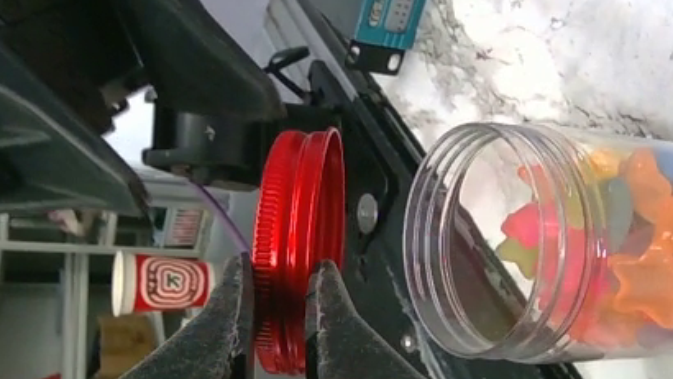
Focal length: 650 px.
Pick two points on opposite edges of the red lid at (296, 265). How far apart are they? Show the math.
Real size ≈ 5.6 cm
Opposite edges: (291, 375), (304, 132)
Apparent size = √((304 - 291)² + (375 - 132)²) = 243 px
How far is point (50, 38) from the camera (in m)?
0.228
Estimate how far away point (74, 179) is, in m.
0.190
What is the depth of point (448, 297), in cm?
18.3
